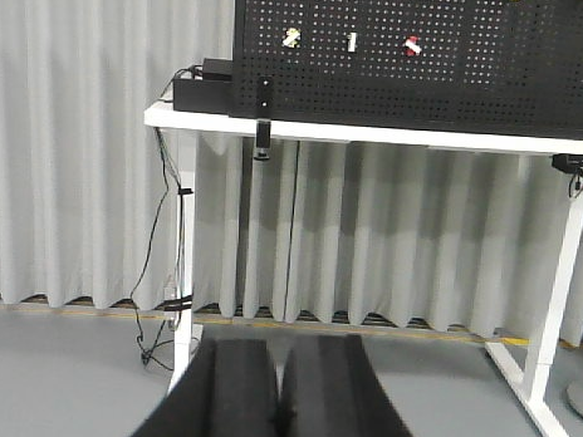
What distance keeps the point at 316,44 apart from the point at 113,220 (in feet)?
3.62

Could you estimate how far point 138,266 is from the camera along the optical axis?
7.017ft

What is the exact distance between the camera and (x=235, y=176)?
202.3 centimetres

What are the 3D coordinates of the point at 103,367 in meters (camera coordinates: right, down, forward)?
(-0.560, 0.444, 1.841)

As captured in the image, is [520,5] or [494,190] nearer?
[520,5]

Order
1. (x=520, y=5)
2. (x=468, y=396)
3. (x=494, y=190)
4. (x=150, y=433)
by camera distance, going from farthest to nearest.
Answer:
(x=494, y=190) > (x=468, y=396) > (x=520, y=5) > (x=150, y=433)

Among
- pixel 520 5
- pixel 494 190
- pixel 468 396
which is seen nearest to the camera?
pixel 520 5

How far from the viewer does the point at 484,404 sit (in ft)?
6.07

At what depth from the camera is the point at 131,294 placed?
2178 mm

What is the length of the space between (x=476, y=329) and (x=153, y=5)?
1.53 metres

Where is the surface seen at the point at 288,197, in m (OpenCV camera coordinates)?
(-0.011, -0.069, 2.042)

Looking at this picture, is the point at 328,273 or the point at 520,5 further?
the point at 328,273

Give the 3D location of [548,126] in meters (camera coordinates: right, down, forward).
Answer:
(0.553, -0.199, 1.356)

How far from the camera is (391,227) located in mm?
2125

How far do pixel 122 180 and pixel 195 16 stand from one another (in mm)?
589

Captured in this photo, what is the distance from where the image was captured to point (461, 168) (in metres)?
2.04

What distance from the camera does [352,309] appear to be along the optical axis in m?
2.18

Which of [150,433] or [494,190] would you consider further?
[494,190]

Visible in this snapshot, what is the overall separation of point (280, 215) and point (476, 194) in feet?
2.16

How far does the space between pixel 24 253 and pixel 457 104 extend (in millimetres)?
1551

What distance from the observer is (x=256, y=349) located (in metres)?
0.11

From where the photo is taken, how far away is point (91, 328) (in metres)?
2.06

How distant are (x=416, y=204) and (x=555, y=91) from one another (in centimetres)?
77.8
